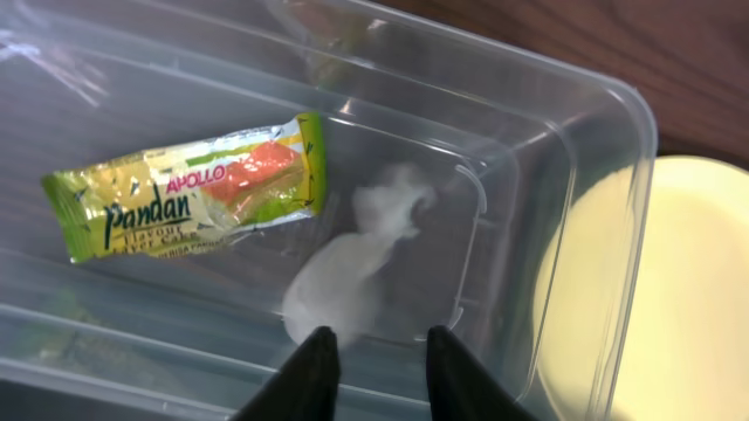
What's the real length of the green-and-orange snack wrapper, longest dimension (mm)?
133mm
